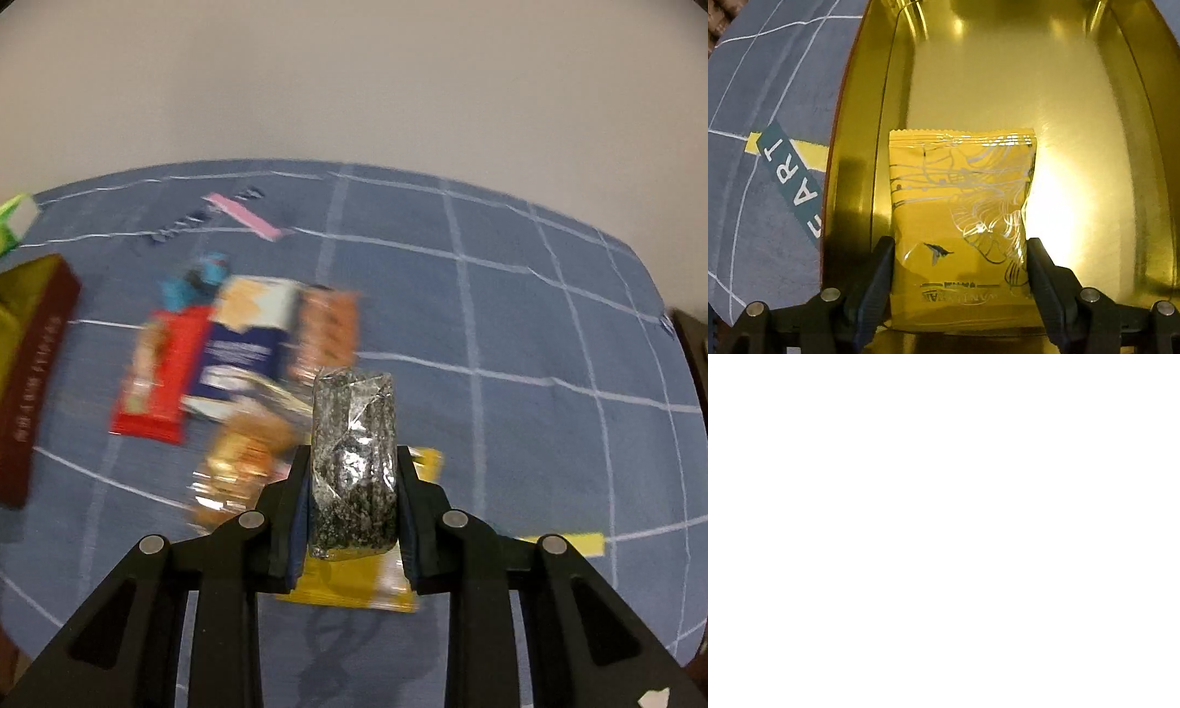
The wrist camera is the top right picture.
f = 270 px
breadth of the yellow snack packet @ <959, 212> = 5.1 cm.
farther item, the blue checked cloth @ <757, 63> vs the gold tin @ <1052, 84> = The blue checked cloth.
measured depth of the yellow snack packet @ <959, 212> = 10.2 cm.
